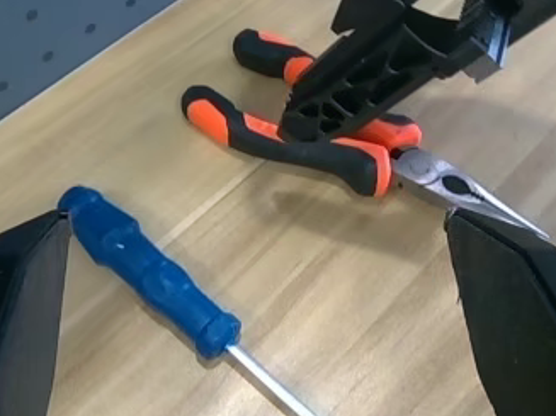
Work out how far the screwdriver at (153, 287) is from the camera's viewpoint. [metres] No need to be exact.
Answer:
Depth: 0.26 m.
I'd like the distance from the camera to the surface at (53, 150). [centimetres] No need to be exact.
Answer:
The surface at (53, 150) sits about 31 cm away.
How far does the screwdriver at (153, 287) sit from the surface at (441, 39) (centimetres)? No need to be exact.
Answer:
Approximately 14 cm.
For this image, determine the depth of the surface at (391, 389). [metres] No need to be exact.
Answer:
Depth: 0.25 m.
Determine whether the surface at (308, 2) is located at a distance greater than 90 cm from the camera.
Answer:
Nope.
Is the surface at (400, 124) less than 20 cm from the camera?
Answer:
Nope.
